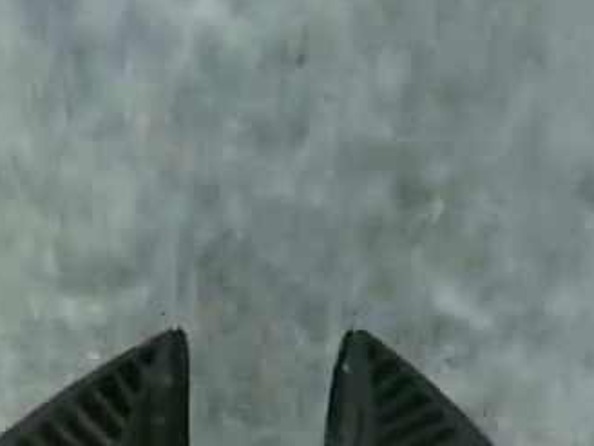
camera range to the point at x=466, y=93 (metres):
0.161
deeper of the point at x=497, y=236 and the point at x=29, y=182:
point at x=497, y=236
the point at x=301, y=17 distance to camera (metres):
0.153
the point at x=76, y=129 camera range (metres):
0.143
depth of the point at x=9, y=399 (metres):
0.141
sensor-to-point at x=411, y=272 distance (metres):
0.160
